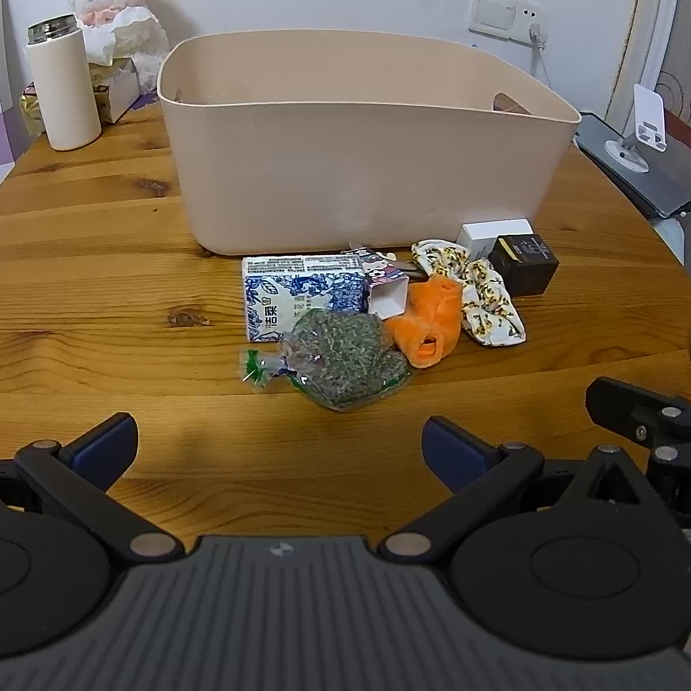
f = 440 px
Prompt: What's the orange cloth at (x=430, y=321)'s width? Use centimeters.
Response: approx. 3.7 centimeters

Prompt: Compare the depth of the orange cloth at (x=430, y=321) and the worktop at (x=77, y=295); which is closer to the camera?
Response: the orange cloth

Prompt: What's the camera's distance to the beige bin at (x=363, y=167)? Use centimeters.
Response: approx. 23.8 centimeters

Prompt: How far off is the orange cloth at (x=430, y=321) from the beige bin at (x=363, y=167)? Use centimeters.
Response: approx. 9.6 centimeters

